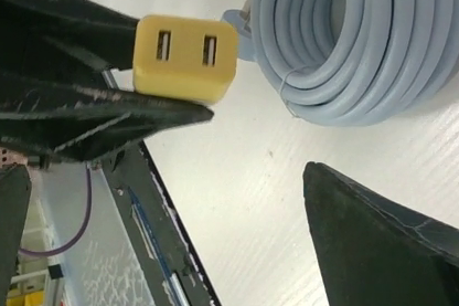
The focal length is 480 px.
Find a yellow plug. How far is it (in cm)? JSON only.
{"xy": [185, 46], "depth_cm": 18.4}
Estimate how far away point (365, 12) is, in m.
0.187
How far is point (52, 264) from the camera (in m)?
0.999
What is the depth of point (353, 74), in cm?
19.5
